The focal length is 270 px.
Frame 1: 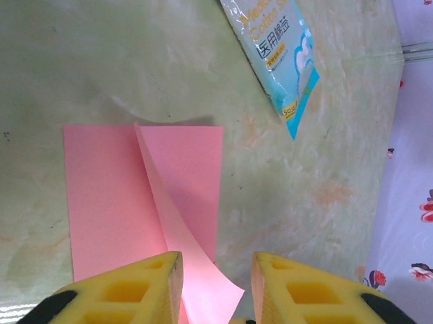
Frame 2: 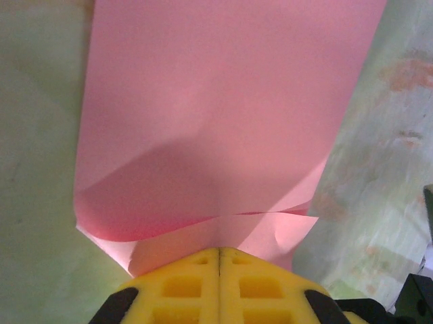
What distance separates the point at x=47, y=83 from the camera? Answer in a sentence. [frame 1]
The range from the camera to the point at x=47, y=83 is 11.4 centimetres.
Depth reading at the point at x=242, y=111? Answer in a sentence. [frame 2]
Seen from the camera, the point at x=242, y=111 lies at a depth of 8.3 centimetres.
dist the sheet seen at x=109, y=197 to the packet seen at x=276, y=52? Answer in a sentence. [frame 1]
The 3D distance between the sheet seen at x=109, y=197 and the packet seen at x=276, y=52 comes to 15.4 centimetres.
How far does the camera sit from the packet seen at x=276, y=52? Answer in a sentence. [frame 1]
Seen from the camera, the packet seen at x=276, y=52 lies at a depth of 20.2 centimetres.
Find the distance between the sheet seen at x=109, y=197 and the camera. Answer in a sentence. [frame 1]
The distance from the camera to the sheet seen at x=109, y=197 is 14.0 centimetres.
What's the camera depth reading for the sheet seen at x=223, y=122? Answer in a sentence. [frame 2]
Looking through the camera, the sheet seen at x=223, y=122 is about 7.9 centimetres away.
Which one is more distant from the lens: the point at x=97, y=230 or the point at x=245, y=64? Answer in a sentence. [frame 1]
Of the point at x=97, y=230 and the point at x=245, y=64, the one farther from the camera is the point at x=245, y=64.
